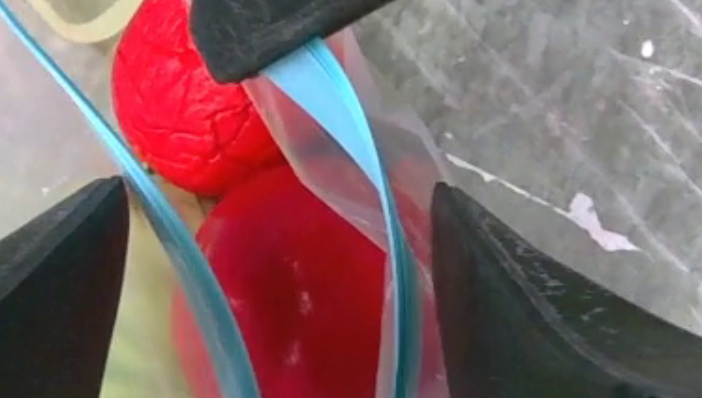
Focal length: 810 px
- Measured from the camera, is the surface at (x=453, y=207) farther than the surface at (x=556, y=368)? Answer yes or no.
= Yes.
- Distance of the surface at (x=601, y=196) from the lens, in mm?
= 351
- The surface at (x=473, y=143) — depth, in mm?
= 360
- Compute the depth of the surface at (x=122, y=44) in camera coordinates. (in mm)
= 231
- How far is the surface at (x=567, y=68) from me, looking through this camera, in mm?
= 363
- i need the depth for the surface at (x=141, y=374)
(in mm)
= 346
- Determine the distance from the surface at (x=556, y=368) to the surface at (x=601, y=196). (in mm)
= 289
